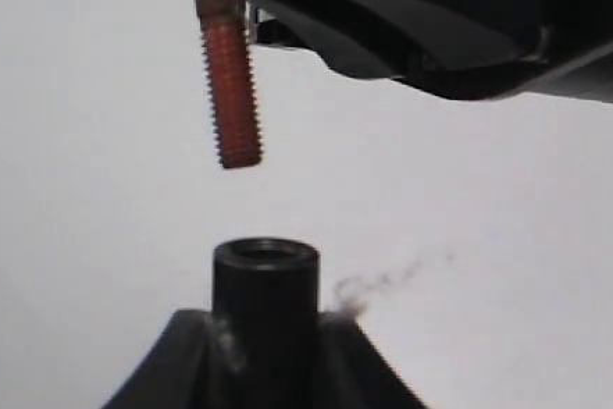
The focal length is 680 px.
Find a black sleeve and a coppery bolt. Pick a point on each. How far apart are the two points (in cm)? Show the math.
Black sleeve: pixel (267, 285), depth ~ 10.1 cm
Coppery bolt: pixel (234, 96), depth ~ 12.6 cm
Difference in the image plane ~ 3.1 cm
Depth difference = 12.6 - 10.1 = 2.5 cm
Distance = sqrt(difference in the image plane**2 + depth difference**2) = sqrt(3.1**2 + 2.5**2) = 4.0 cm
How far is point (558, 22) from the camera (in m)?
0.15
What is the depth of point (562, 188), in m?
0.66
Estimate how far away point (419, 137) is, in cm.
68.8
